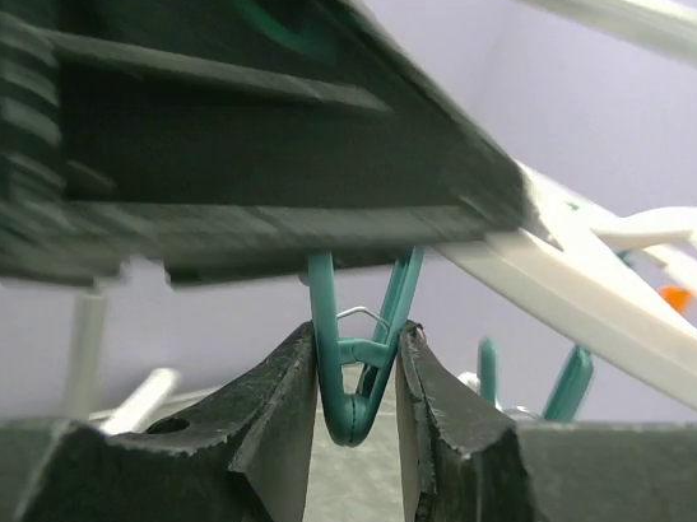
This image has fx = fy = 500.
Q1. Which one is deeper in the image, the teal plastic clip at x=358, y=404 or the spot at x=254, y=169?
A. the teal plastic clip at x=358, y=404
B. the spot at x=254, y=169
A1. A.

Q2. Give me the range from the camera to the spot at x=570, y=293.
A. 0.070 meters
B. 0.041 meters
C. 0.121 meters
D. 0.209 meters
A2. C.

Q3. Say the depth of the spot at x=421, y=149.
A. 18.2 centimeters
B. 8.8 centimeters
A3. B.

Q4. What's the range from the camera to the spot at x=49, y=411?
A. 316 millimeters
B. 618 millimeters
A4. B.

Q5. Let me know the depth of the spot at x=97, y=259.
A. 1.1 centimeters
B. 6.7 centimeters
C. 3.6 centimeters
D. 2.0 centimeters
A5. B.

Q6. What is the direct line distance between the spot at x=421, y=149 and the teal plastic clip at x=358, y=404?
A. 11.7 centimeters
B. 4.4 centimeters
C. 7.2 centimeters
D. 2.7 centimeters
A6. C.

